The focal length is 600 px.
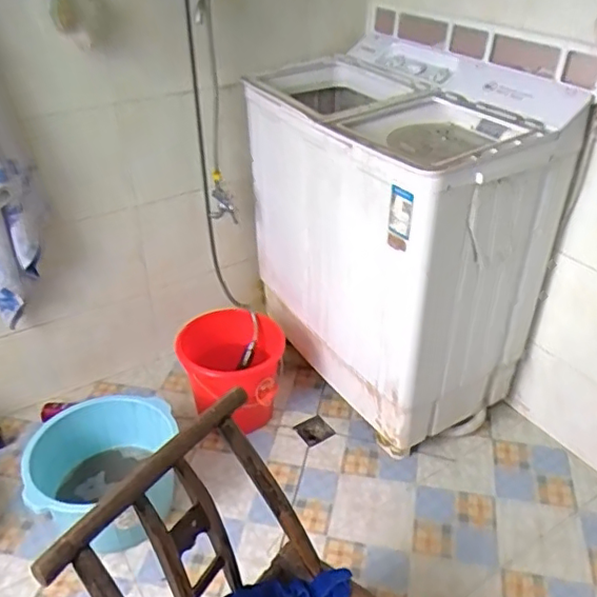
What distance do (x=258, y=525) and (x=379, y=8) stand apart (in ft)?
4.748

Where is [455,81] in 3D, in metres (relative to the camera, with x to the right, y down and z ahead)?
(0.390, -0.538, 1.498)

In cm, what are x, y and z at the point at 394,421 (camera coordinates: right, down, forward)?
(26.0, 33.4, 162.4)

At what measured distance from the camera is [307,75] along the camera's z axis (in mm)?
1729

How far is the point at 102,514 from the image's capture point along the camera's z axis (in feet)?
2.741

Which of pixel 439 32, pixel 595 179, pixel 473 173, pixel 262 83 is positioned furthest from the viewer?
pixel 262 83

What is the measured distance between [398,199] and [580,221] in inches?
19.53

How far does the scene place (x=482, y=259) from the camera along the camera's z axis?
53.09 inches

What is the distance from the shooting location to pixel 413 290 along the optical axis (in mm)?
1355

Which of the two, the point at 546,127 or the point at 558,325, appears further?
the point at 558,325

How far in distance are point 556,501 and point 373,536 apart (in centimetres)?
50.4

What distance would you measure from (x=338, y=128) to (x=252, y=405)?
0.833m

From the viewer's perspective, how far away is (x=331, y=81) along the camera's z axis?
5.787ft

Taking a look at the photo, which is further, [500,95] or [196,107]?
[196,107]

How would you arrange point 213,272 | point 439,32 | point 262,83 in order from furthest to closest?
point 213,272 > point 262,83 > point 439,32

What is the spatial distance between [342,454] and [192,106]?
104.7 cm

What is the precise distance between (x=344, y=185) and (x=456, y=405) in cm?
70.5

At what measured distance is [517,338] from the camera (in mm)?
1617

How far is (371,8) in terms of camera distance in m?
1.733

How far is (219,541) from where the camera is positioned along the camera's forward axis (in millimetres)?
1001

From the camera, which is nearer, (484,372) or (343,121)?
(343,121)

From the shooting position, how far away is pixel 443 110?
144.9cm

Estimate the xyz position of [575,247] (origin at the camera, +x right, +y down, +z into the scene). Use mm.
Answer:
(662, -121, 1433)
